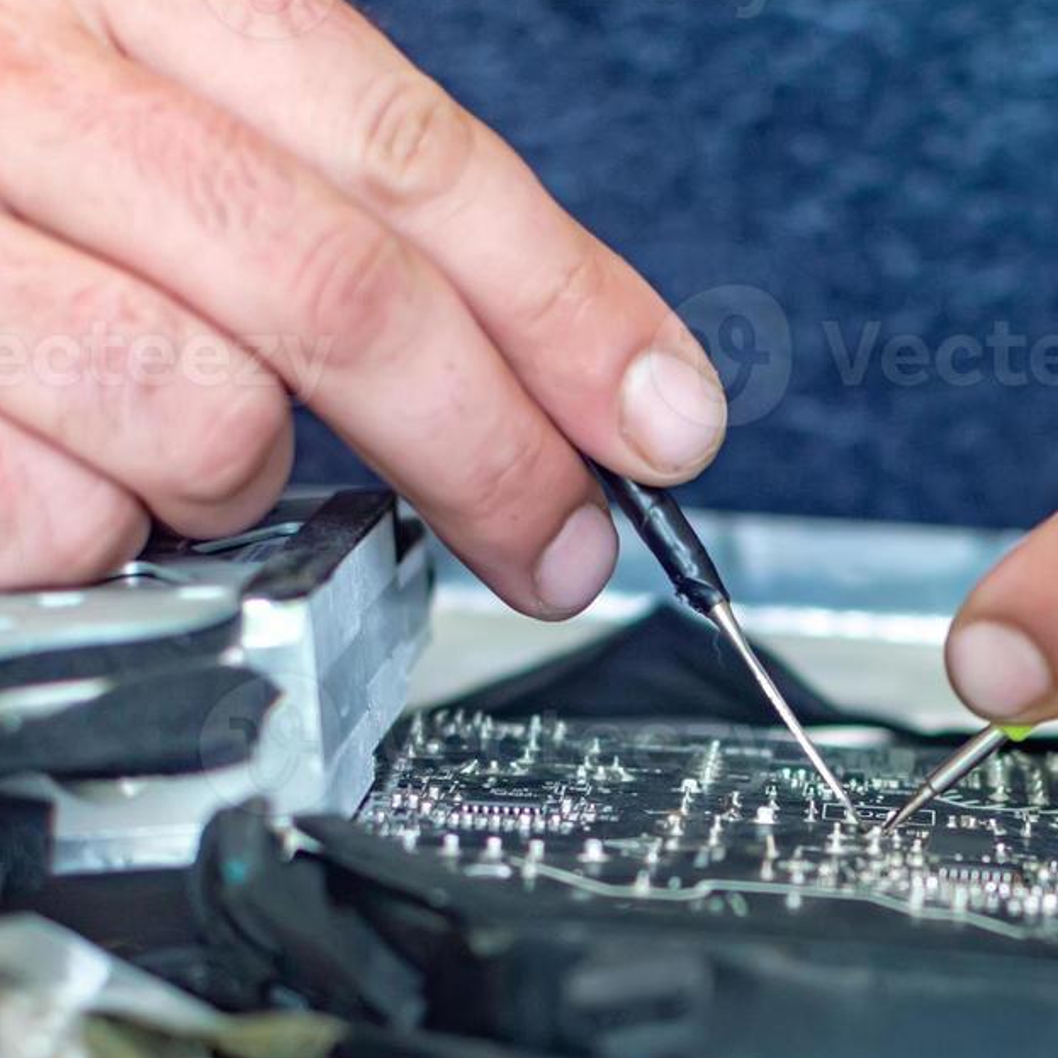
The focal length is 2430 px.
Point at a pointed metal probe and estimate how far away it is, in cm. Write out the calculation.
Position in the image: (709, 598)
Endpoints: (598, 466), (858, 817)
Span in the image = √((858 - 598)² + (817 - 466)²) = 437 px
Real span ≈ 5.3 cm
Distance = focal length · real span / span in the image = 2430 · 5.3 / 437 = 29.5 cm
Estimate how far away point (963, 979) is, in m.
0.194
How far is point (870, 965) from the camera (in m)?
0.195
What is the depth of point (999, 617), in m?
0.253
